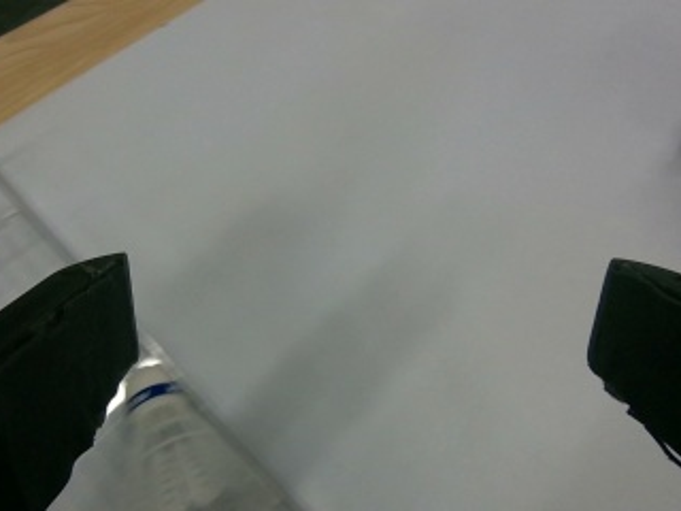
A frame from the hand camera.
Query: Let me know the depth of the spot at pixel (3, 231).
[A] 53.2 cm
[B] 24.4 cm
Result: [B] 24.4 cm
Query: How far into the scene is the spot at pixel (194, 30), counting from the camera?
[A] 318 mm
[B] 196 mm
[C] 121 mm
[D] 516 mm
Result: [A] 318 mm
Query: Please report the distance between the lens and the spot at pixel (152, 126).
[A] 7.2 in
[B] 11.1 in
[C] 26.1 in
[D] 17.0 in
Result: [B] 11.1 in
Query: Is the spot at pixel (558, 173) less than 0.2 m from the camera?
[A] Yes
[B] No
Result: [B] No
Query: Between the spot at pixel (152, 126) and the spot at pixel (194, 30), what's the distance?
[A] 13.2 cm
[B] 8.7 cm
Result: [B] 8.7 cm
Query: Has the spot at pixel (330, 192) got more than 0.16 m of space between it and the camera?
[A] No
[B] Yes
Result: [B] Yes
